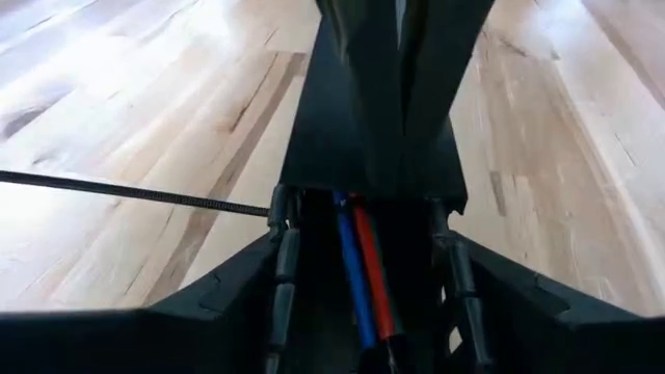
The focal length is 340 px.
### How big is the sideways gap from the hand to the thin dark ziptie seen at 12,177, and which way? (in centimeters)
left: 16.9

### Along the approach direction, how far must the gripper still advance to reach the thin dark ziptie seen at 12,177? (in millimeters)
59

